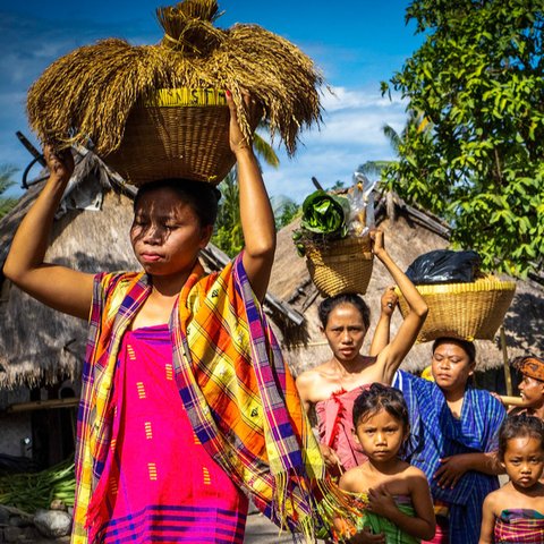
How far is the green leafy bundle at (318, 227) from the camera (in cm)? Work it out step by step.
Edge pixels: (346, 199), (300, 255)
True size ≈ 37.1 cm
Apparent size = √((346 - 300)² + (255 - 199)²) = 72 px
Focal length ≈ 900 px
Depth = focal length · true size / apparent size = 900 · 37.1 / 72 = 463.8 cm
